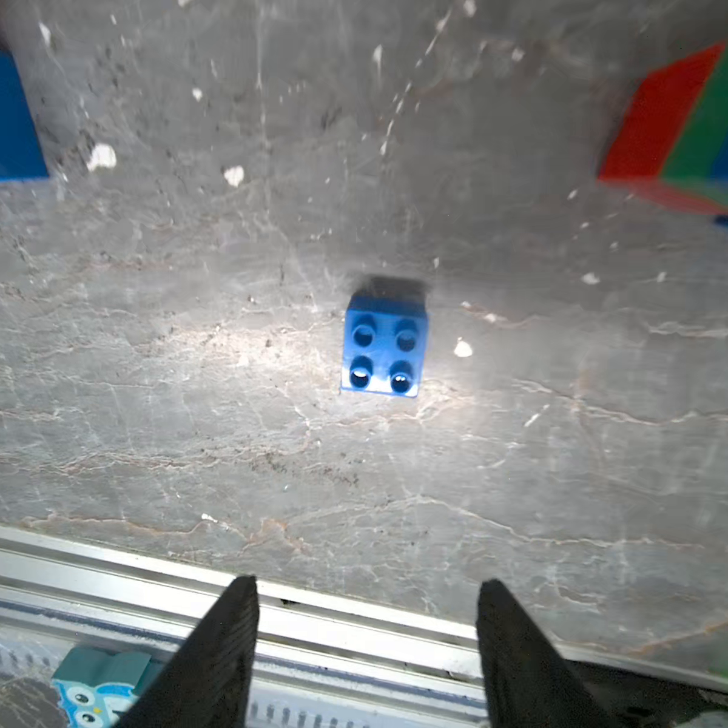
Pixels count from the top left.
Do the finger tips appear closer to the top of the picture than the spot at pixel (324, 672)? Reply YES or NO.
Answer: YES.
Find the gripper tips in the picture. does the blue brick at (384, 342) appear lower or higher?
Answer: The blue brick at (384, 342) is higher in the picture.
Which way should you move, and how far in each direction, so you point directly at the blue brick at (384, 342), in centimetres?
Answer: Slide 0.3 cm to the right and 2.5 cm up.
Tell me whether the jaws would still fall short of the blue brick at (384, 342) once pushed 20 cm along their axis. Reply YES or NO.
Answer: NO.
